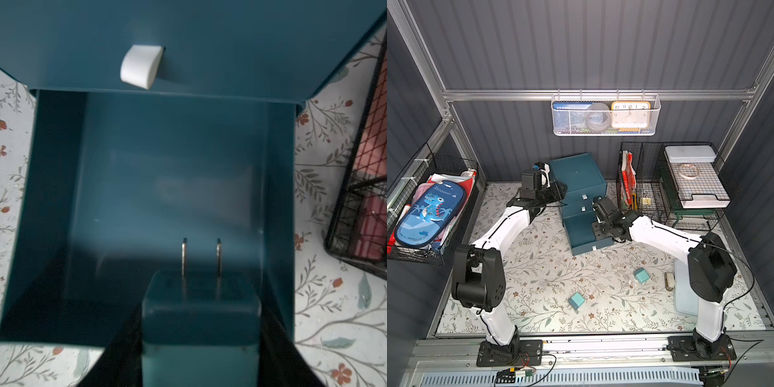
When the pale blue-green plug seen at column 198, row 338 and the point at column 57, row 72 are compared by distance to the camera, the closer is the pale blue-green plug seen at column 198, row 338.
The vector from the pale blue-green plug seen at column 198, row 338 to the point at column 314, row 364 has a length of 6.9 inches.
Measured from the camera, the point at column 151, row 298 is 2.9 inches away.
